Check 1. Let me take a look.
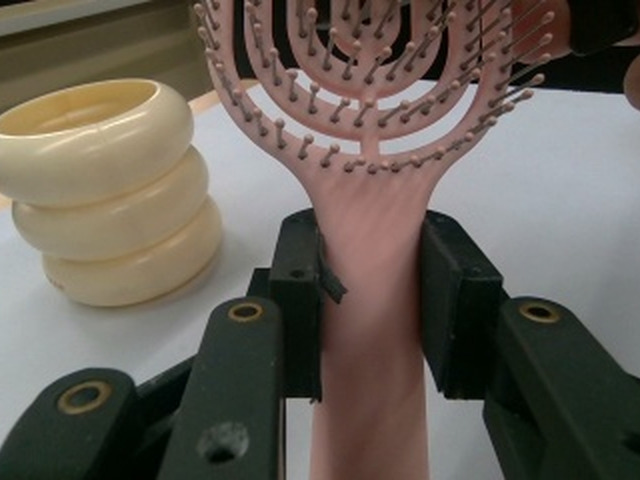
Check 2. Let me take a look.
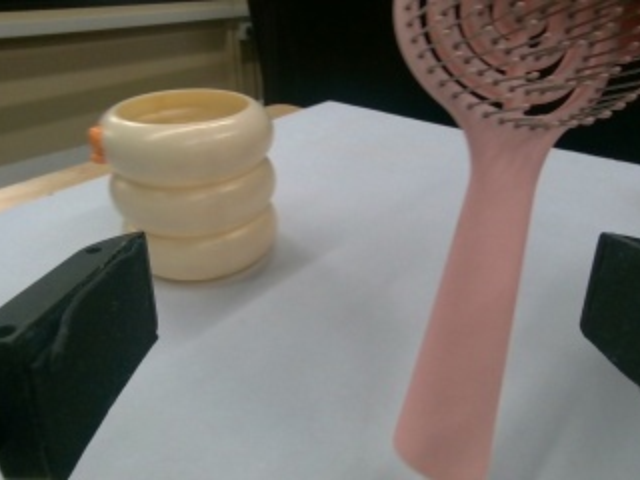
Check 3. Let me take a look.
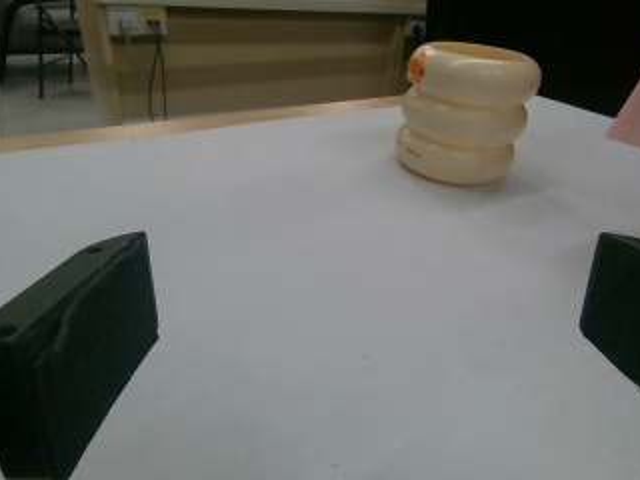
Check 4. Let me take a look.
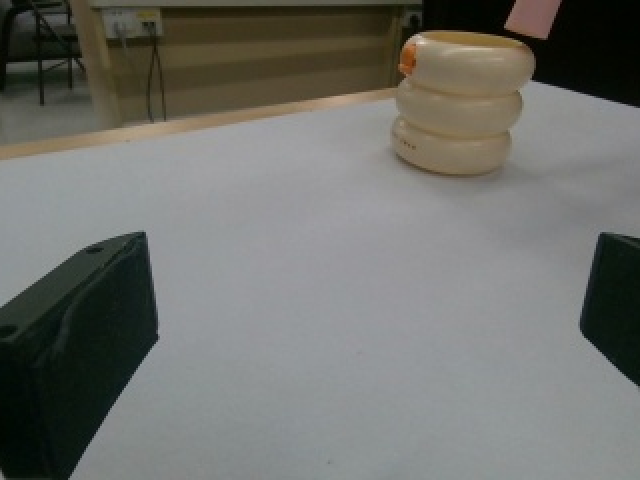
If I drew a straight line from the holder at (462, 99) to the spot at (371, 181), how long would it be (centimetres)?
9.1 centimetres

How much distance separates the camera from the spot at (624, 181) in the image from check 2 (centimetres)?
39.6 centimetres

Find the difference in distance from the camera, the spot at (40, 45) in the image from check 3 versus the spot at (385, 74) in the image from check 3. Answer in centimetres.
94.6 centimetres

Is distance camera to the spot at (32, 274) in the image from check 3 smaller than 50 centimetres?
yes

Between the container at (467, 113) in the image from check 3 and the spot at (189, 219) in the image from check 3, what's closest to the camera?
the spot at (189, 219) in the image from check 3

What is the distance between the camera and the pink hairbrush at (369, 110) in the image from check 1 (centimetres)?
9.3 centimetres

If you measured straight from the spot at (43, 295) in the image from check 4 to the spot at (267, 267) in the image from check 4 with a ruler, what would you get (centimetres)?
17.7 centimetres

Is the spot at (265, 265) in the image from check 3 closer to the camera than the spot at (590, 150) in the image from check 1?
yes

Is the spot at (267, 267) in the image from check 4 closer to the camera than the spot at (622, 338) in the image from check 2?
no

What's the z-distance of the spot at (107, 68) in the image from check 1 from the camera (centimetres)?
144.3 centimetres

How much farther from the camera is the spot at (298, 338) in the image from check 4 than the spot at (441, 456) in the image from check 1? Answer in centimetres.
4.4 centimetres

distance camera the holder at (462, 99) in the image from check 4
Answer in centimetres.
32.3 centimetres

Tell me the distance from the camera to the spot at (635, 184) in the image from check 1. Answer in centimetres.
27.3 centimetres

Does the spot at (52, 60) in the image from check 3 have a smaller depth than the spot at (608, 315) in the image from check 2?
no

